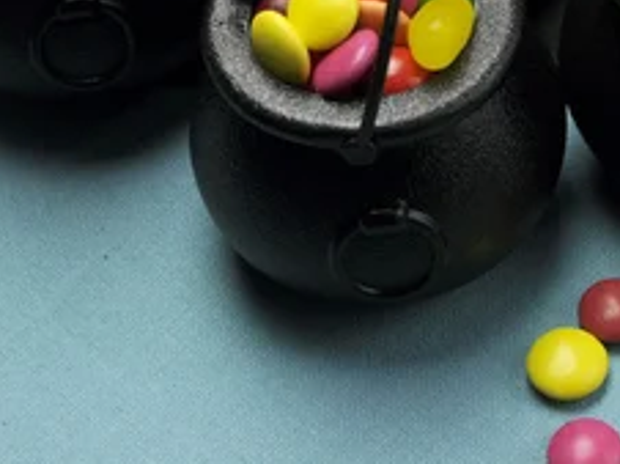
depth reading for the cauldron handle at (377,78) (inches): 21.2
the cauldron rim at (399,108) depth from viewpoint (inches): 21.5
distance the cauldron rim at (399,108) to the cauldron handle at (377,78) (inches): 0.4
